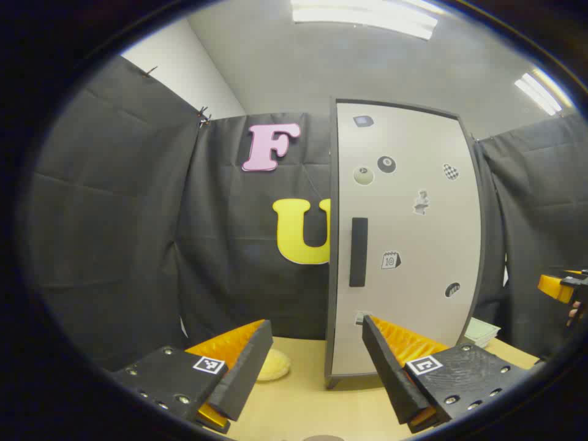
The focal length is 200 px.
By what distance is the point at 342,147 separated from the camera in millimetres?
410

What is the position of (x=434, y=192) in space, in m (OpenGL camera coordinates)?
(0.325, 0.078, -0.367)

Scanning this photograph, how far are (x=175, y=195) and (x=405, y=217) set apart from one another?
0.986 meters

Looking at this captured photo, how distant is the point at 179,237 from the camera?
34.01 inches

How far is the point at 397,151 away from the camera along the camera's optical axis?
15.45 inches

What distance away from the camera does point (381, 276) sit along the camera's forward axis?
36.2 cm

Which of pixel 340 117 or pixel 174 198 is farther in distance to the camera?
pixel 174 198

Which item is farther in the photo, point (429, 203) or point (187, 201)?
point (187, 201)

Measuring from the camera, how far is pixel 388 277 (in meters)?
0.360

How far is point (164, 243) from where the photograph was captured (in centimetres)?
76.4

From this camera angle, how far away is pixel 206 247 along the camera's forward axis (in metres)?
0.850

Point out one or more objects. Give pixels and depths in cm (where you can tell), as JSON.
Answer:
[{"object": "desk", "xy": [306, 397]}, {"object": "cabinet", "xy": [404, 245], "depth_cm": 36.4}, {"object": "black vertical handle", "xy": [358, 252], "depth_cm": 36.0}]

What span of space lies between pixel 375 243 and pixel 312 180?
0.604 metres

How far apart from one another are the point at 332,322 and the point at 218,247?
2.158ft

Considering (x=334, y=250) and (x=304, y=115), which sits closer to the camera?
(x=334, y=250)

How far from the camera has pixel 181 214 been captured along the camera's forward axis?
0.887 metres

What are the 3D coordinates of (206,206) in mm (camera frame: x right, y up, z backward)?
(-428, 76, -888)

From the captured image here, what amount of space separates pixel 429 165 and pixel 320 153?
649 millimetres
